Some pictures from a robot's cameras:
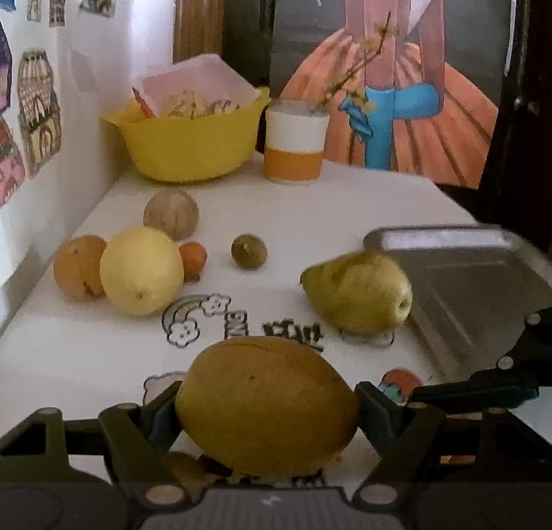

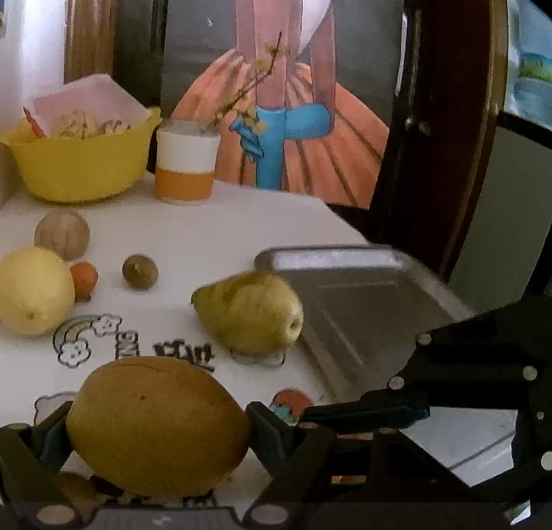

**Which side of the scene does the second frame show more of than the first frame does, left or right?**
Right

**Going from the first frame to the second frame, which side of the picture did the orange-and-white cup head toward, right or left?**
Left

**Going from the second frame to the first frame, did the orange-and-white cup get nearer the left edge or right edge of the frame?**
Right edge

